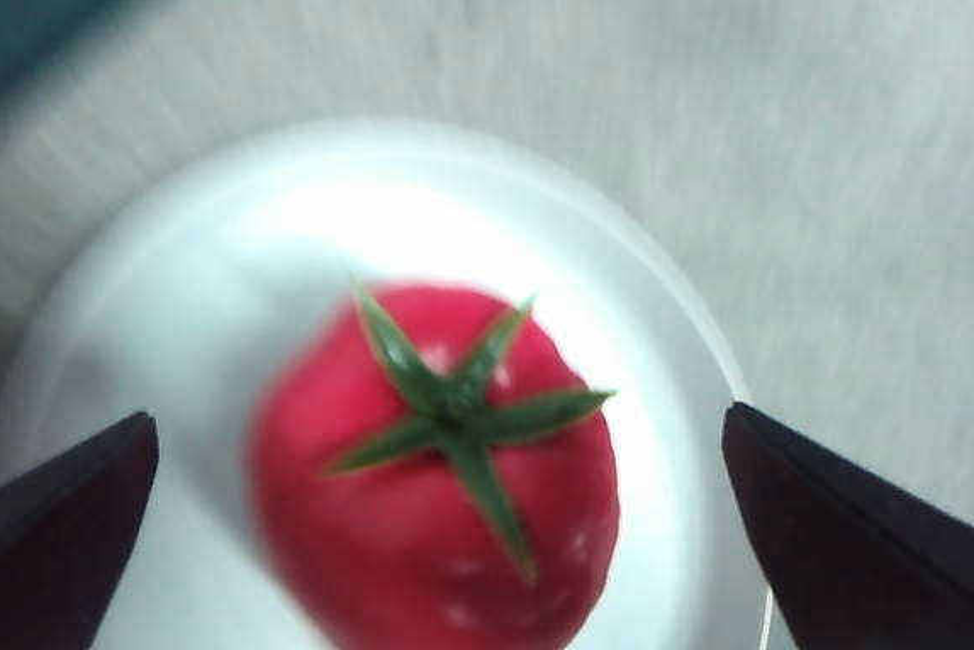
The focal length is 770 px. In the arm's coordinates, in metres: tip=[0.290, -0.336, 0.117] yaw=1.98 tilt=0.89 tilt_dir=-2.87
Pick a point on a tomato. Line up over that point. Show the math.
Tomato: pixel (438, 506)
Spot straight below the gripper: (424, 473)
Error right in the image ~ 0.003 m
Error up in the image ~ -0.007 m
Image right, in the arm's axes = (cos(yaw), sin(yaw)) = (cos(1.98), sin(1.98)) = (-0.398, 0.917)
Image up, in the arm's axes = (-sin(yaw), cos(yaw)) = (-0.917, -0.398)
Move = error right * image right + error up * image up = 0.003 * (-0.398, 0.917) + (-0.007) * (-0.917, -0.398) = (0.005, 0.006) m
New position = tip + move = (0.290, -0.336) + (0.005, 0.006) = (0.295, -0.330) m
Length of the move = sqrt(0.005**2 + 0.006**2) = 0.008 m
Lined up before moving (within 0.02 m)? 0.008 < 0.02, so yes
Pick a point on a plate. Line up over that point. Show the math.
Plate: pixel (212, 275)
Spot straight below the gripper: (424, 473)
Error right in the image ~ -0.052 m
Error up in the image ~ 0.062 m
Image right, in the arm's axes = (cos(yaw), sin(yaw)) = (cos(1.98), sin(1.98)) = (-0.398, 0.917)
Image up, in the arm's axes = (-sin(yaw), cos(yaw)) = (-0.917, -0.398)
Move = error right * image right + error up * image up = -0.052 * (-0.398, 0.917) + 0.062 * (-0.917, -0.398) = (-0.036, -0.072) m
New position = tip + move = (0.290, -0.336) + (-0.036, -0.072) = (0.254, -0.408) m
Length of the move = sqrt((-0.036)**2 + (-0.072)**2) = 0.080 m
Lined up before moving (within 0.02 m)? 0.080 >= 0.02, so no
